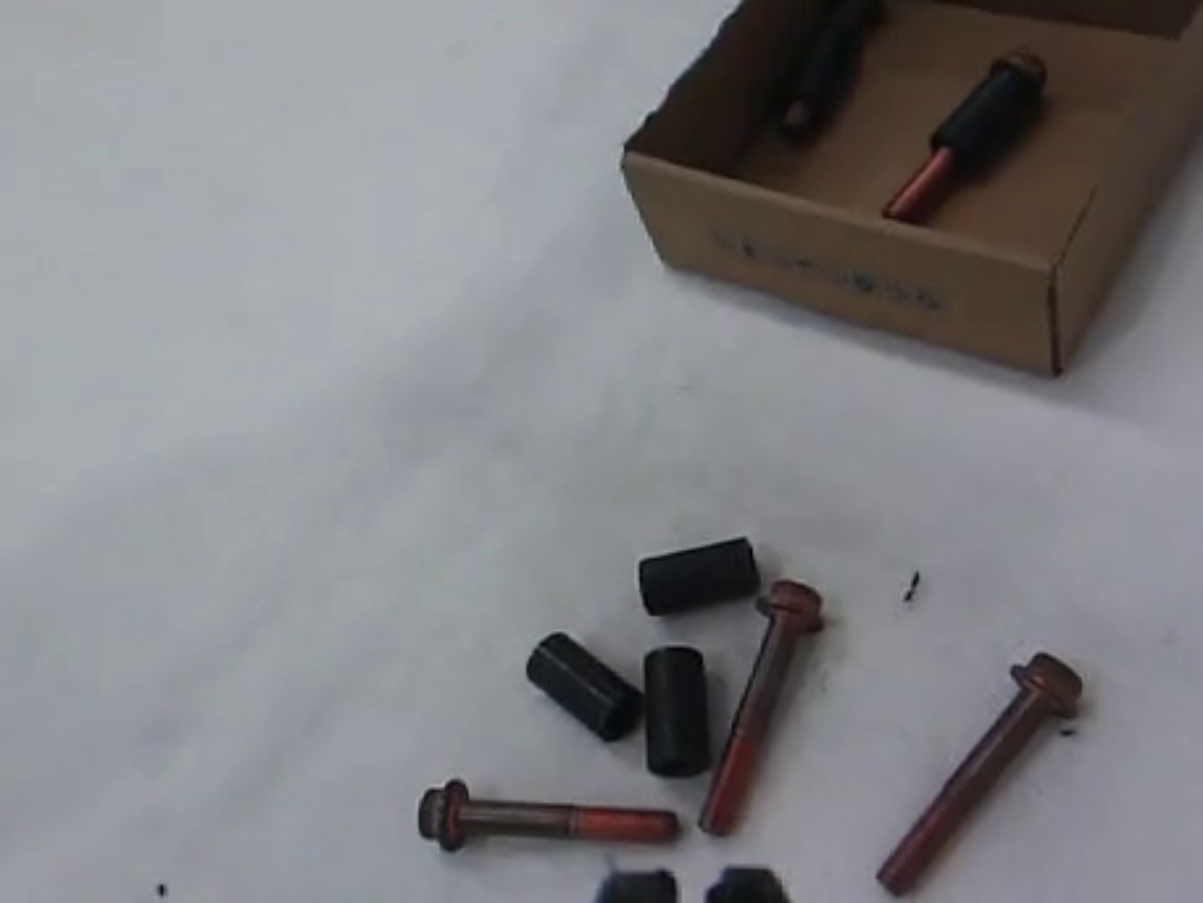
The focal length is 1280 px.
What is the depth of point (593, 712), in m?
0.367
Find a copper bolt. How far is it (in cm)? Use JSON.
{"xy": [454, 817], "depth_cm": 36.5}
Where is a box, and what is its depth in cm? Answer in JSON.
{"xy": [1004, 277], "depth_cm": 36.3}
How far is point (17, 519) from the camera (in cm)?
48.1
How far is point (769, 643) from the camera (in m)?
0.365
